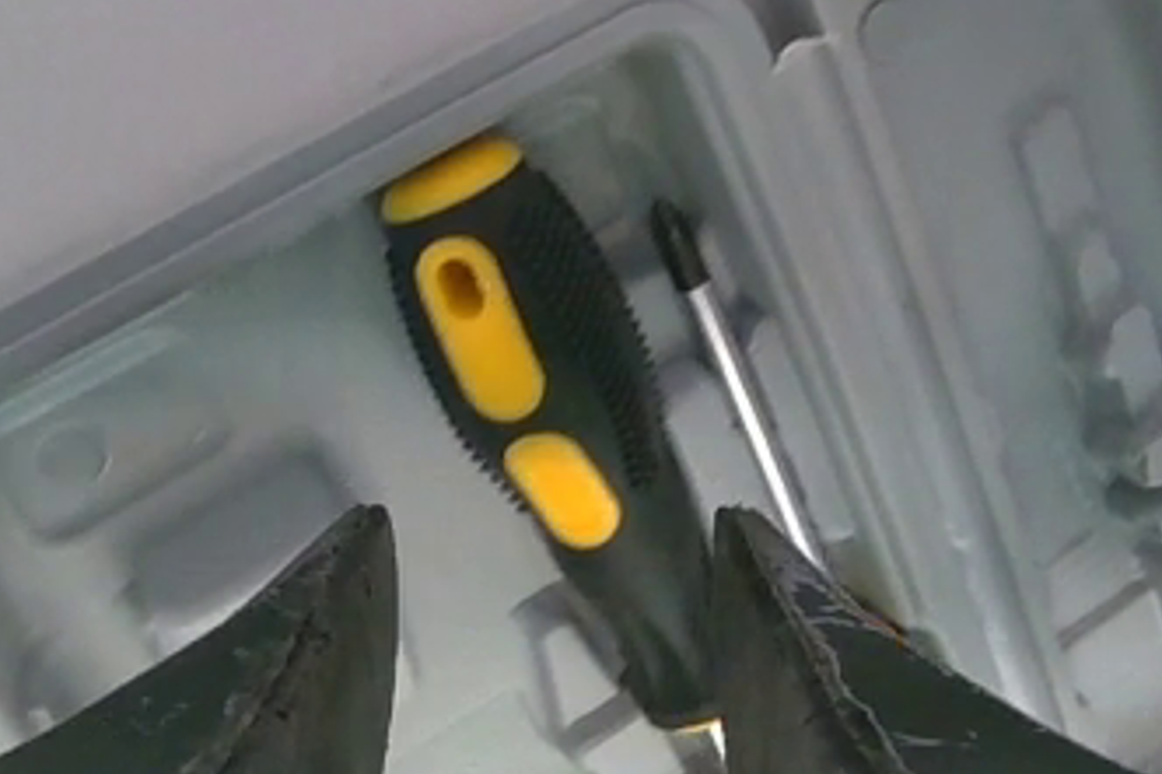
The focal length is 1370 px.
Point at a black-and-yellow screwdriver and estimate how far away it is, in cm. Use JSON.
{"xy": [509, 295], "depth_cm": 15.6}
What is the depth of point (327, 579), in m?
0.12
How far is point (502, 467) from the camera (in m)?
0.17
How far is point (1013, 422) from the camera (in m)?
0.22
